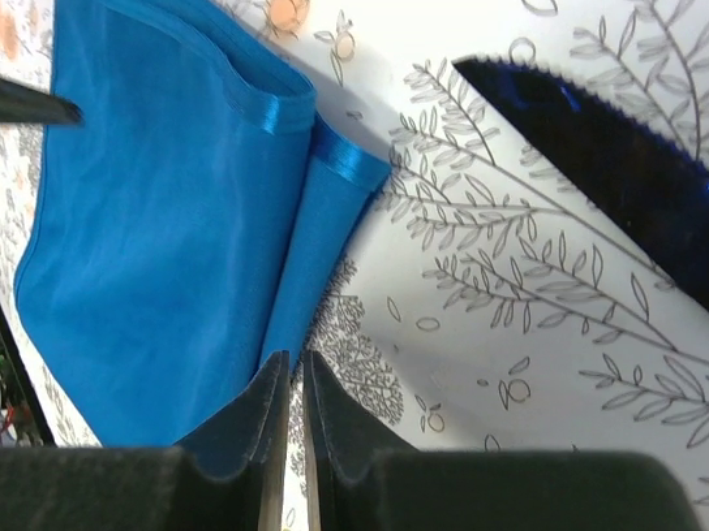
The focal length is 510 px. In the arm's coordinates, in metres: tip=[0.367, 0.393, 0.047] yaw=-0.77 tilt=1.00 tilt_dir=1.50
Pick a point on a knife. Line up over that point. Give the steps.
Knife: pixel (654, 190)
Where the gripper would land: (356, 345)
Error right in the picture ≈ 0.079 m
Error up in the picture ≈ 0.048 m
Picture right, in the arm's axes = (cos(yaw), sin(yaw)) = (cos(-0.77), sin(-0.77)) = (0.718, -0.696)
Picture up, in the arm's axes = (-sin(yaw), cos(yaw)) = (0.696, 0.718)
Move = error right × picture right + error up × picture up = 0.079 × (0.718, -0.696) + 0.048 × (0.696, 0.718) = (0.090, -0.021) m
New position = tip + move = (0.367, 0.393) + (0.090, -0.021) = (0.457, 0.372) m
Distance to move = √(0.090² + (-0.021)²) = 0.092 m
Lined up to begin with (within 0.02 m)? 0.092 ≥ 0.02, so no
